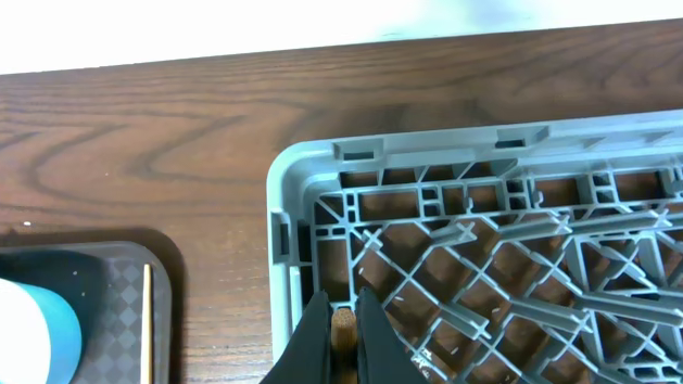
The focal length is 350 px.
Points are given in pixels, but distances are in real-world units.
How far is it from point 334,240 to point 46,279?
0.827 ft

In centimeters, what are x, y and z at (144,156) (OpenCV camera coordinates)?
(-18.1, -3.2, 31.9)

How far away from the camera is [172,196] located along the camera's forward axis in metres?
0.311

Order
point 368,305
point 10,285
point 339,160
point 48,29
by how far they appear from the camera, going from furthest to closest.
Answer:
point 48,29
point 10,285
point 339,160
point 368,305

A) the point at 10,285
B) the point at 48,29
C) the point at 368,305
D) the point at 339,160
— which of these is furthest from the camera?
the point at 48,29

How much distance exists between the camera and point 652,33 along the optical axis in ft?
1.047

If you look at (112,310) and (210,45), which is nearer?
(112,310)

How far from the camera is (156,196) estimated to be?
12.26 inches

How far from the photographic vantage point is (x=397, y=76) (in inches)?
12.70

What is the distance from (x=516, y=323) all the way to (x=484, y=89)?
199 mm

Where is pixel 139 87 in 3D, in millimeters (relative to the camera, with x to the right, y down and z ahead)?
(-195, -101, 334)

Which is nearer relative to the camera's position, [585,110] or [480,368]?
[480,368]

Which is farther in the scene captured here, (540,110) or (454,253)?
(540,110)

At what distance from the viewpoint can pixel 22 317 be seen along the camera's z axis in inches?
11.01

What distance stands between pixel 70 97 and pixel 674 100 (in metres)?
0.554

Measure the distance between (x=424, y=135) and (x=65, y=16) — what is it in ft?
0.968

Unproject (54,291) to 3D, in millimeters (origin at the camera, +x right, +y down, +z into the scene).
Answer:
(-245, 85, 295)

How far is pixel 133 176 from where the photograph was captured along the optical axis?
0.316 meters

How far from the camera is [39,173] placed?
1.056 ft

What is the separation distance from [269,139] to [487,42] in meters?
0.218

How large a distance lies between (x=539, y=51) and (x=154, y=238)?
38.3cm

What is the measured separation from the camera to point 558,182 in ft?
0.955

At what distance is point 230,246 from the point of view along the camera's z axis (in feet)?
0.982
